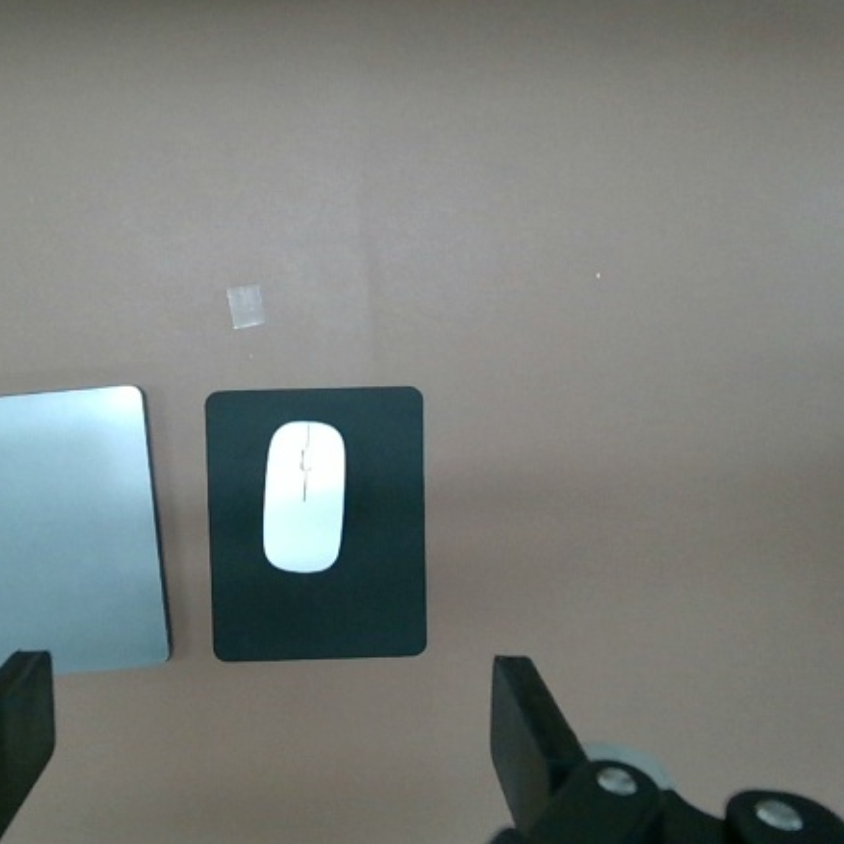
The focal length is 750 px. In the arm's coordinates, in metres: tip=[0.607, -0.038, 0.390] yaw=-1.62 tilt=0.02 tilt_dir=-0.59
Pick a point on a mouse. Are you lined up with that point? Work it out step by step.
Mouse: at (304, 473)
Spot straight below the gripper: (303, 438)
Offset right in the image ≈ 0.000 m
Offset up in the image ≈ -0.026 m
Image right, in the arm's axes = (cos(yaw), sin(yaw)) = (cos(-1.62), sin(-1.62)) = (-0.049, -0.999)
Image up, in the arm's axes = (-sin(yaw), cos(yaw)) = (0.999, -0.049)
Move = offset right * image right + offset up * image up = 0.000 * (-0.049, -0.999) + (-0.026) * (0.999, -0.049) = (-0.026, 0.001) m
New position = tip + move = (0.607, -0.038) + (-0.026, 0.001) = (0.581, -0.037) m
Length of the move = sqrt((-0.026)^2 + 0.001^2) = 0.026 m
Lined up (within 0.02 m)? 0.026 >= 0.02, so no
